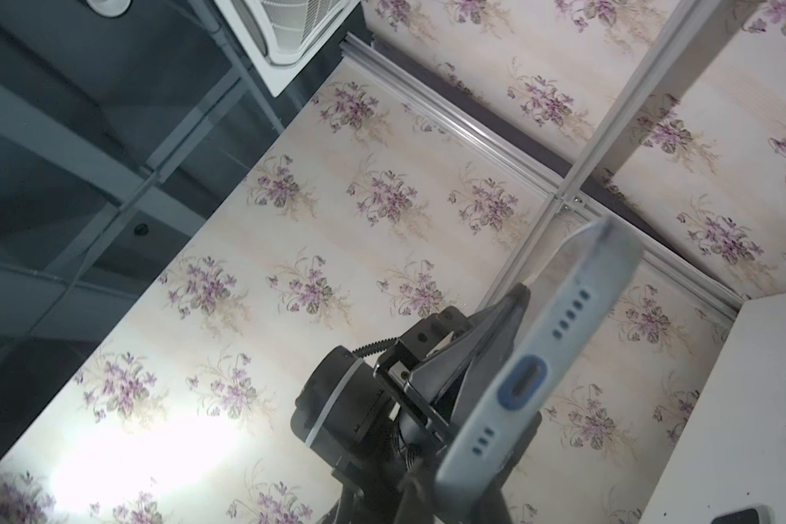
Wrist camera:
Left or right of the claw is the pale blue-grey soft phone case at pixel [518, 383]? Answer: Right
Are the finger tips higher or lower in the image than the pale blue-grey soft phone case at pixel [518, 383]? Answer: Lower
